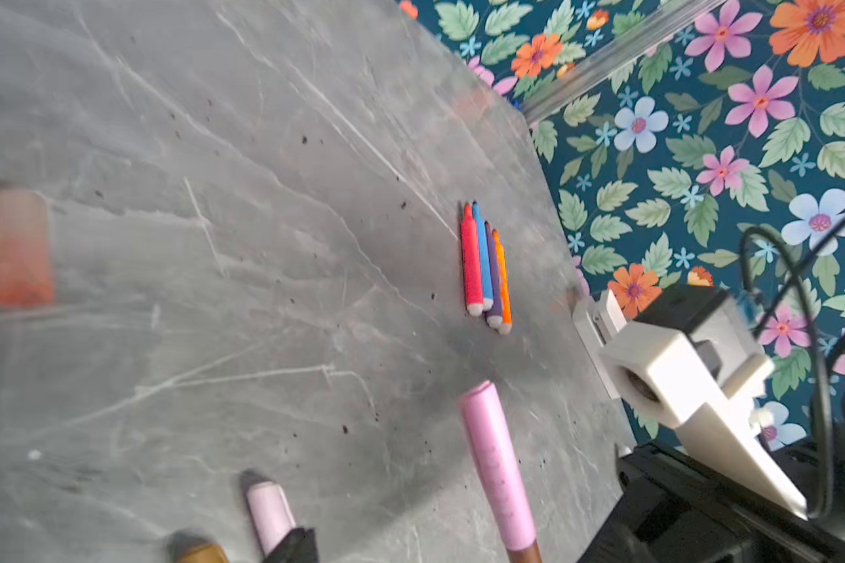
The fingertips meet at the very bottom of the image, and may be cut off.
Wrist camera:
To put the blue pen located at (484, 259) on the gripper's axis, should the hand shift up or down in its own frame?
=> It's down in the gripper's frame.
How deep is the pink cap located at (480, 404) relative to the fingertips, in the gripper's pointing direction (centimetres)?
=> 5.5 centimeters more.
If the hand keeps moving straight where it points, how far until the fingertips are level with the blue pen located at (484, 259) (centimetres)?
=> The blue pen located at (484, 259): 34.4 centimeters.
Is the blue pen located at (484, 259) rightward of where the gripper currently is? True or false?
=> true
